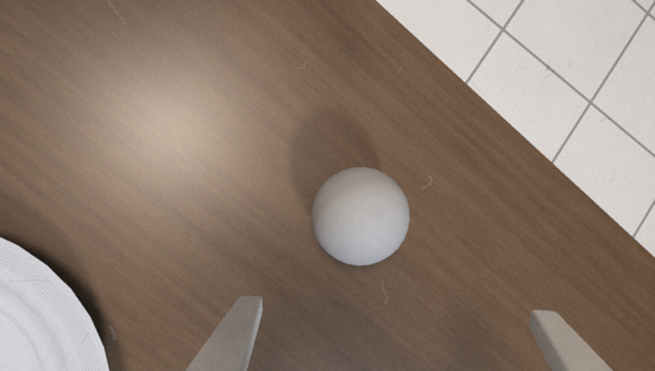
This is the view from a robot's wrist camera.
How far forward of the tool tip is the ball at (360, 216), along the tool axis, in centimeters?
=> Roughly 5 cm ahead of the tips.
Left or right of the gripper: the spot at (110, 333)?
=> That's left.
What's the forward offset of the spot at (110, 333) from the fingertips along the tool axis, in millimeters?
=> The spot at (110, 333) is 48 mm ahead.
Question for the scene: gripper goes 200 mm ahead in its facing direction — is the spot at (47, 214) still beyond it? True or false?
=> false
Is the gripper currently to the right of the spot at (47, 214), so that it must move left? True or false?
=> true
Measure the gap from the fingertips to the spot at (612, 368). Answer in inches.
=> Distance is 7 in.
